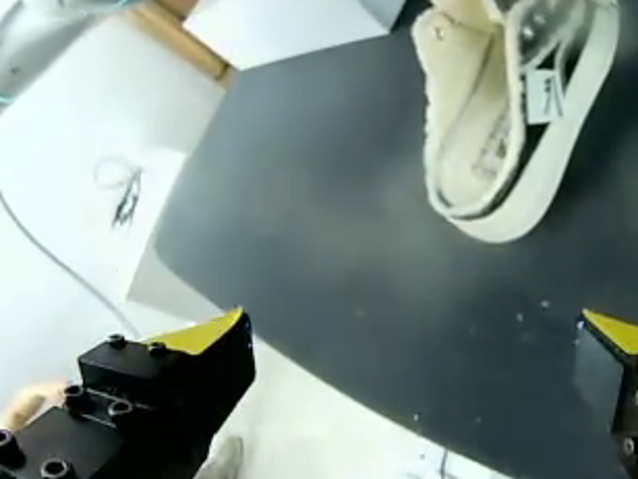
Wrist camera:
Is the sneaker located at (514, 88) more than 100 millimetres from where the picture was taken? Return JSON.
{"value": true}
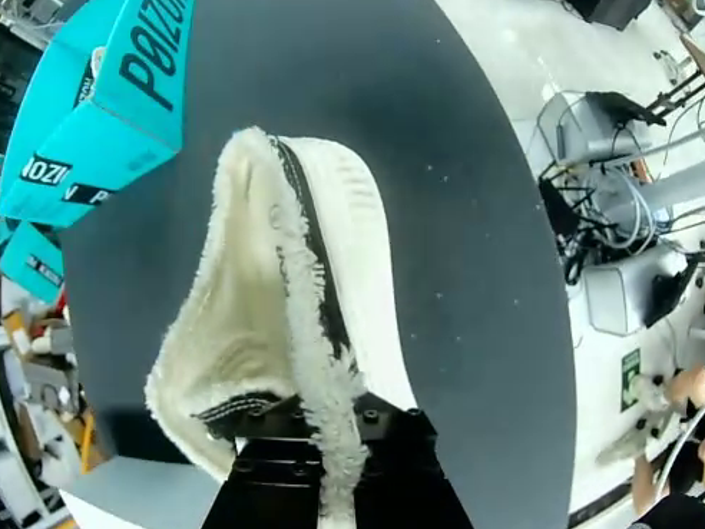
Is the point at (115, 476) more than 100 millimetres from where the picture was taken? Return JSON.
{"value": true}
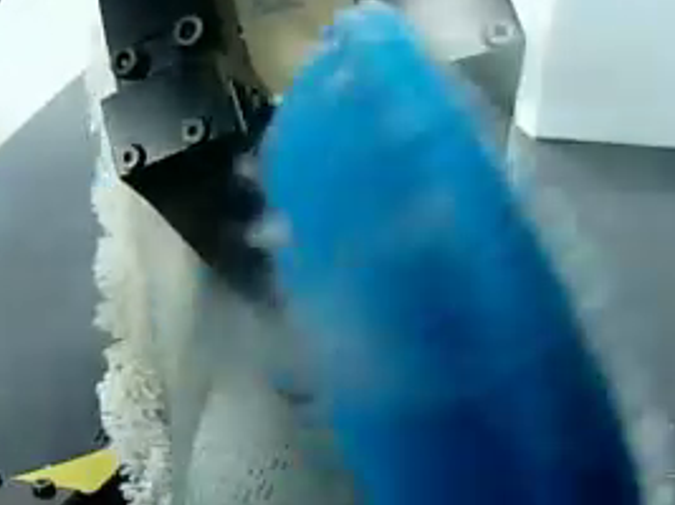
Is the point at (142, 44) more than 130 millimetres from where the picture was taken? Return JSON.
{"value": false}
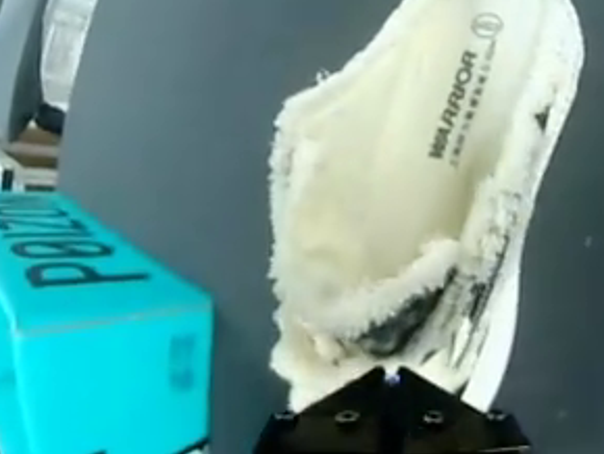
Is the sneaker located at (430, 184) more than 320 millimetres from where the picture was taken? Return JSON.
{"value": false}
